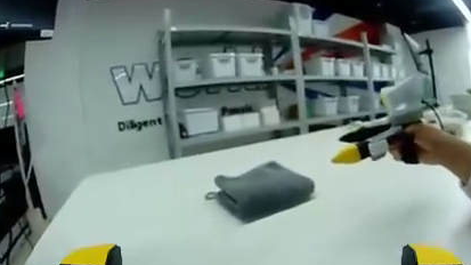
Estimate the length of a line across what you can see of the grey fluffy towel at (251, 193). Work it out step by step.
True size ≈ 21.5 cm
Endpoints: (220, 202), (309, 178)
Size in pixels = √((309 - 220)² + (202 - 178)²) = 92 px
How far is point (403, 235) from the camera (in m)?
0.32
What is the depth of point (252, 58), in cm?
243.1
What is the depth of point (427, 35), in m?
4.60
